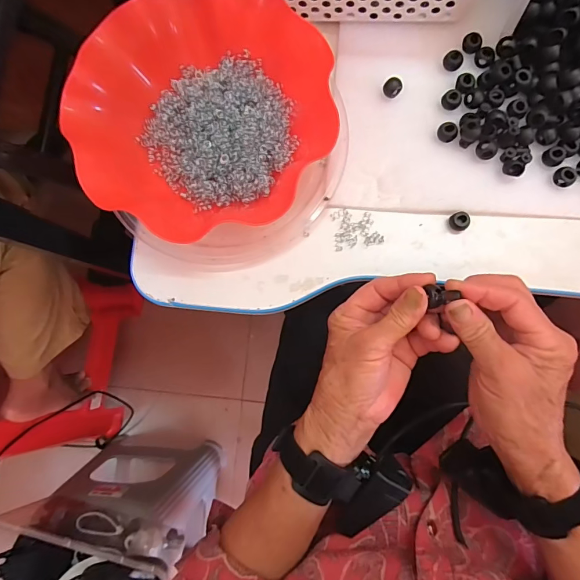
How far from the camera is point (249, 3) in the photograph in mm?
329

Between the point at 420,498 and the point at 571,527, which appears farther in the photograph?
the point at 420,498

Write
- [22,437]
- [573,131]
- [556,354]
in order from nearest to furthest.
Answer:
[556,354], [573,131], [22,437]

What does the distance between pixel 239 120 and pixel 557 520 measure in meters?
0.397

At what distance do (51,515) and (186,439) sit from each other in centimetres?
34.2

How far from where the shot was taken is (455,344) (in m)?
0.275

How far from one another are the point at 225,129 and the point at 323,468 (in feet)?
0.985

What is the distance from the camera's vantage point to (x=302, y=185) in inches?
14.57

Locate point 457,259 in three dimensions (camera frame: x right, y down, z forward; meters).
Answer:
(0.156, -0.029, 0.348)

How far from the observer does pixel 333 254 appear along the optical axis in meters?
0.356

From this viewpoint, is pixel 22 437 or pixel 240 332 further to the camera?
pixel 240 332

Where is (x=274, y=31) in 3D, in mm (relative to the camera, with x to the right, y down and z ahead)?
(-13, -231, 335)

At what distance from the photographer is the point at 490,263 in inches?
13.51

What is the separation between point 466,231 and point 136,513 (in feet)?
2.385

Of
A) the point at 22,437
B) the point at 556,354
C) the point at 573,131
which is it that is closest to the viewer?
the point at 556,354

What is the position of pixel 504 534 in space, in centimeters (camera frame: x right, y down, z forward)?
(19.8, 22.4, 35.1)

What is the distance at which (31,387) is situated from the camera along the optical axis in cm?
71.4

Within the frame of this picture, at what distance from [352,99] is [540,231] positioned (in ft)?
0.702

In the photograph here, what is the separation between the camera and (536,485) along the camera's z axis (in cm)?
25.7

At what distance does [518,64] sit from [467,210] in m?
0.138

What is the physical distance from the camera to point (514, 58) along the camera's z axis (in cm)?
33.1

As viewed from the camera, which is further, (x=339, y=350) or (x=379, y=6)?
(x=379, y=6)

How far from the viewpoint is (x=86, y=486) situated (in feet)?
2.468
